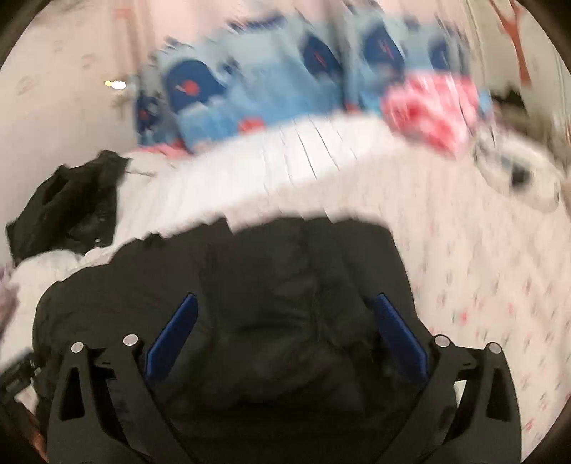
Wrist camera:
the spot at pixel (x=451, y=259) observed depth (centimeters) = 20
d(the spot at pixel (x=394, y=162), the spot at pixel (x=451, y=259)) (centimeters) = 27
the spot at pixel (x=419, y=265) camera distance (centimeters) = 21
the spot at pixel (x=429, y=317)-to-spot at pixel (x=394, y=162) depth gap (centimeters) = 23
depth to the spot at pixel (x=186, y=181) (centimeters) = 56
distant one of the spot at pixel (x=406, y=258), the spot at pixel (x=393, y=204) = spot at pixel (x=393, y=204)
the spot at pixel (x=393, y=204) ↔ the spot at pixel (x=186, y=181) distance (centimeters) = 52
